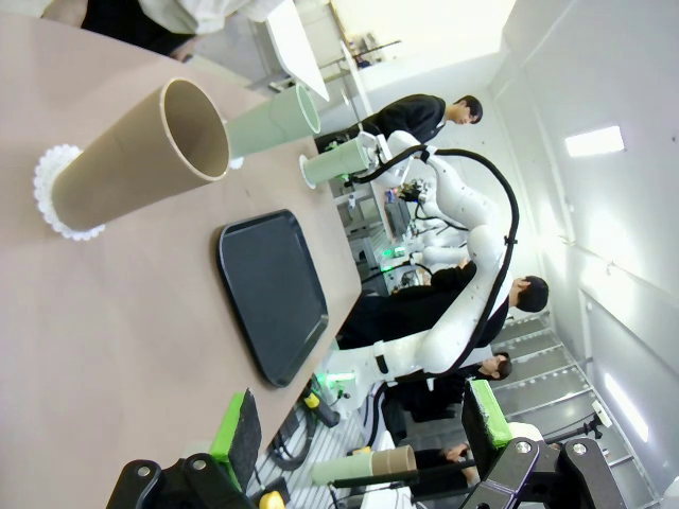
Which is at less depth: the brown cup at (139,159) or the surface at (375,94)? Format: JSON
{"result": "brown cup at (139,159)"}
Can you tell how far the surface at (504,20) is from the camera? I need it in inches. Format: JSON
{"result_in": 142.1}
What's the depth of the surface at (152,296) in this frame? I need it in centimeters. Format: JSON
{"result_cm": 38.5}
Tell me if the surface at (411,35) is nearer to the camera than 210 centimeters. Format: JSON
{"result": false}
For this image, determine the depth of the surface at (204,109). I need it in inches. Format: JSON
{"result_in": 11.6}
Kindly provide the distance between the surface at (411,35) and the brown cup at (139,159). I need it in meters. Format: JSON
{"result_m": 4.693}
